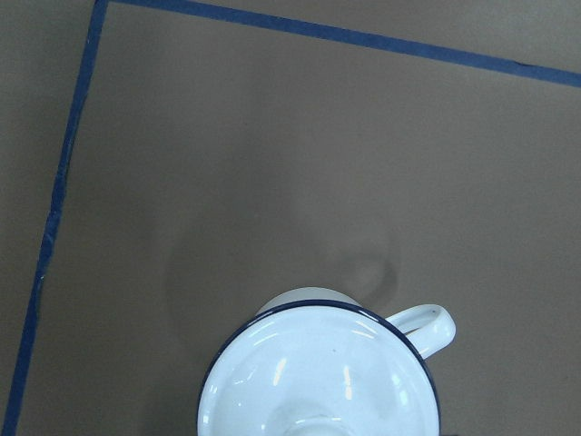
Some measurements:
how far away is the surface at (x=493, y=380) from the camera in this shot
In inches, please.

11.2 inches

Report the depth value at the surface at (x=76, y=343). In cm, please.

29.3 centimetres

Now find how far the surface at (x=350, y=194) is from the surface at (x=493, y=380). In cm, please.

15.8 centimetres

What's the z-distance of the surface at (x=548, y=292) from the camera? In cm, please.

28.6 centimetres

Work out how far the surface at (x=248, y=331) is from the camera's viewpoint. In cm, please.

16.5 centimetres

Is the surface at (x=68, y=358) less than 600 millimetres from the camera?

yes

